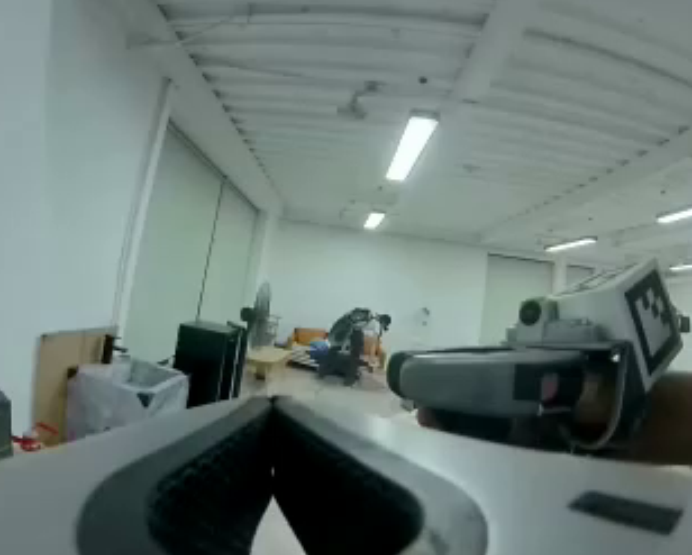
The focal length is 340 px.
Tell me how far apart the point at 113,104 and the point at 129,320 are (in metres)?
1.578

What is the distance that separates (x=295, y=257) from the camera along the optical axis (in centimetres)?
580.9

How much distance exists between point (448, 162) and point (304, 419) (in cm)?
373.1

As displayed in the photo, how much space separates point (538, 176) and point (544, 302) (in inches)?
154.96

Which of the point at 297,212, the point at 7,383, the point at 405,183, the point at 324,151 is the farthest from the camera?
the point at 297,212

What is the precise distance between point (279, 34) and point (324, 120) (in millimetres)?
1118

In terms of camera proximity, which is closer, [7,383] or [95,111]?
[7,383]

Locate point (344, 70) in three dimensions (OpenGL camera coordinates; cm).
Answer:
(4.5, 145.5, -216.0)

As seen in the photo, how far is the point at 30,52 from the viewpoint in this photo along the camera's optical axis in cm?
81.4

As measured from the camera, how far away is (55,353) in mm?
1299

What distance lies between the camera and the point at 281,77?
2.268 metres

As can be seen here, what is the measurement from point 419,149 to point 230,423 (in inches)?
109.56

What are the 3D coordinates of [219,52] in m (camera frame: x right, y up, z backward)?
(-0.843, 1.604, -1.965)

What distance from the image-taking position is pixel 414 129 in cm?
225.5

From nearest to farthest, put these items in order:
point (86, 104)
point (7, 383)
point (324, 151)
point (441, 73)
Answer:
point (7, 383), point (86, 104), point (441, 73), point (324, 151)

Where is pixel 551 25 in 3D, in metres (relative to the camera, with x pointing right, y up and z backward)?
(1.212, 1.315, -1.506)

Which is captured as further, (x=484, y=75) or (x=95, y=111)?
(x=484, y=75)

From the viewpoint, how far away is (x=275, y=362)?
15.161 feet

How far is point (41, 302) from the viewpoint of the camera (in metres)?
1.197

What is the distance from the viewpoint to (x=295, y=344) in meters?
5.755

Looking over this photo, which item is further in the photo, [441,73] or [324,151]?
[324,151]

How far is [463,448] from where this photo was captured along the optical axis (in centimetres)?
7.8

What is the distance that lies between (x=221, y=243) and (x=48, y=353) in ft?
9.559
